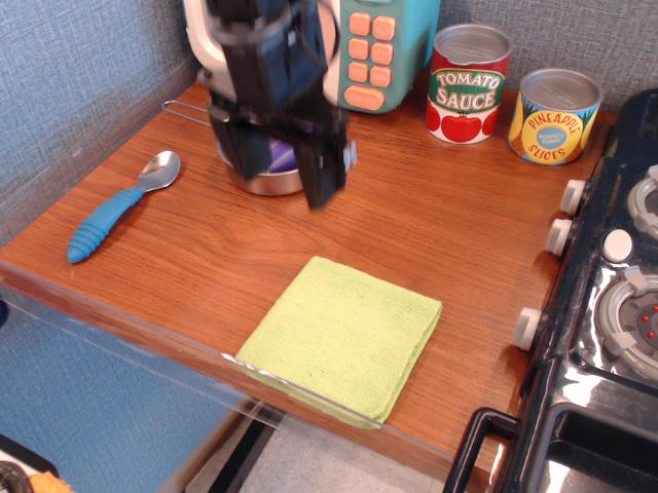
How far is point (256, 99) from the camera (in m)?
0.323
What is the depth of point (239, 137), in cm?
36.6
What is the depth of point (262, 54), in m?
0.299
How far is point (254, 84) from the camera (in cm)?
31.6
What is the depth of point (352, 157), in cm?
32.9
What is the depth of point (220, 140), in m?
0.368
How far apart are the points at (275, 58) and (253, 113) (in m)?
0.034
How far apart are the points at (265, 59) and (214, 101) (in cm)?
7.4
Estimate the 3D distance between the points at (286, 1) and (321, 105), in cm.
5.2
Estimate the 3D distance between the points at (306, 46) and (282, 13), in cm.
2.8
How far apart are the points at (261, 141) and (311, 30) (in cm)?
8.5
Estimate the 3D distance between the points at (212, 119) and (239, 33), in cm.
7.6
